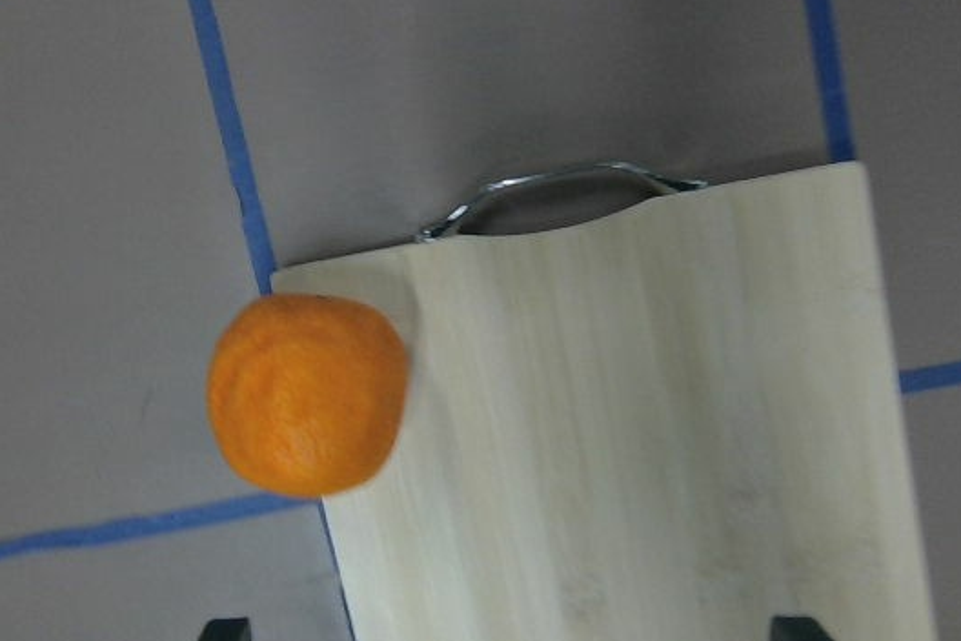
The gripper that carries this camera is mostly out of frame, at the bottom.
Operator: What's the hand-relative offset to the orange?
(A) left by 6 centimeters / up by 3 centimeters / forward by 13 centimeters (B) right by 6 centimeters / down by 3 centimeters / forward by 13 centimeters (C) right by 6 centimeters / up by 3 centimeters / forward by 13 centimeters (D) left by 6 centimeters / down by 3 centimeters / forward by 13 centimeters
Robot: A
